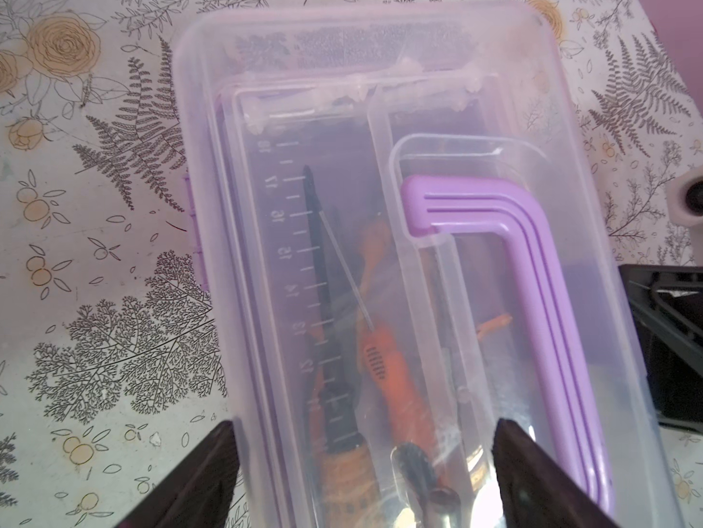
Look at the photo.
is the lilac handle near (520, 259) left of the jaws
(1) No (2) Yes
1
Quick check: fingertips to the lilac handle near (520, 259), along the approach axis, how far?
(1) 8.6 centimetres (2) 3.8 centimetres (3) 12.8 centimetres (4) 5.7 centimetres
2
